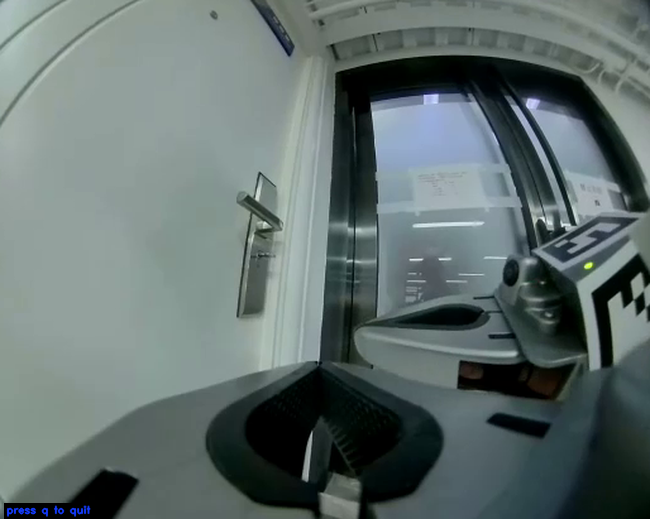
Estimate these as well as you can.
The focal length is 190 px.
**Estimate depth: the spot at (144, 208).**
It's roughly 19.5 cm from the lens.

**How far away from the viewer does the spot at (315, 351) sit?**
61.3 cm or so.

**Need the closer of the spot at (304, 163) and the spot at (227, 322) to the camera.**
Pretty sure it's the spot at (227, 322).

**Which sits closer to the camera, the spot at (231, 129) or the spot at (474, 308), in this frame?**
Looks like the spot at (474, 308).

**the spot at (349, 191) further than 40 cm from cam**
yes

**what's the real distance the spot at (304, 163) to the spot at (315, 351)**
61.3 cm

